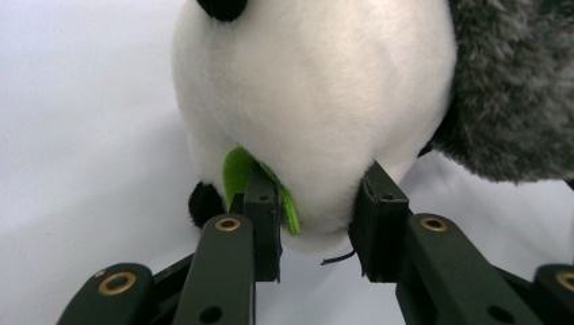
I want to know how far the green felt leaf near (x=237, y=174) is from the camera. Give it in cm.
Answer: Approx. 10.0 cm
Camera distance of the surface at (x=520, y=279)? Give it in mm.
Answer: Approx. 66 mm
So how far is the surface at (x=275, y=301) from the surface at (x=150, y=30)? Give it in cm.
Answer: Approx. 18.5 cm
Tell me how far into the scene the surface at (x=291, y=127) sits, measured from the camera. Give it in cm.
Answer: Approx. 8.8 cm
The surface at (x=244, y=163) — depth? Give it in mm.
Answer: Approx. 98 mm
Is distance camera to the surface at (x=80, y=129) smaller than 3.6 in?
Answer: Nope
